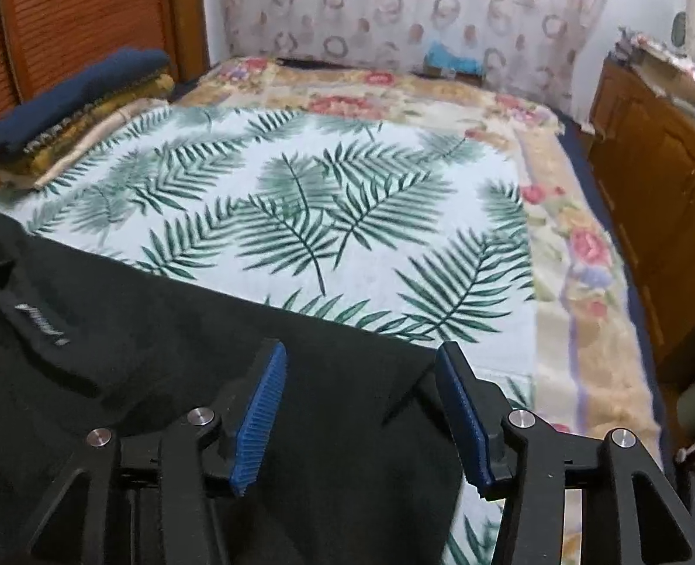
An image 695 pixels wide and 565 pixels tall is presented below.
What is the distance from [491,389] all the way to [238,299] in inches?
6.66

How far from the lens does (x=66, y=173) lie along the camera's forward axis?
1.112 ft

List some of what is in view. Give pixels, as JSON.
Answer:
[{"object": "wooden cabinet", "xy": [691, 195]}]

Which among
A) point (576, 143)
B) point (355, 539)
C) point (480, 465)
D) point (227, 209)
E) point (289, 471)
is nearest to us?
point (480, 465)

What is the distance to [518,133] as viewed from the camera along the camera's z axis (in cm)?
99.9

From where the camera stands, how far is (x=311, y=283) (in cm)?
23.1

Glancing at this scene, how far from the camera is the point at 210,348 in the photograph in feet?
0.639

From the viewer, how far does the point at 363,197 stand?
0.290 metres

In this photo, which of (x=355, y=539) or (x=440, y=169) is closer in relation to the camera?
(x=355, y=539)

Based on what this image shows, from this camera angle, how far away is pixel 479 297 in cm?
22.4

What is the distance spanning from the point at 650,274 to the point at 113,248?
1555 millimetres

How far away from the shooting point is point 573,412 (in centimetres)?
41.2

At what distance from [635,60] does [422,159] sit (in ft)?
5.770

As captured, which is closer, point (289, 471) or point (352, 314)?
point (289, 471)

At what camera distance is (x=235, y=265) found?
9.47 inches

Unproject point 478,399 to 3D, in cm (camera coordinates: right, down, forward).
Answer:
(3.3, 3.0, 8.5)

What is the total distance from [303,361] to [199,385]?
2.34 inches

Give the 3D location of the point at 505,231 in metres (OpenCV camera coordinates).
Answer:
(0.126, -0.039, 0.266)
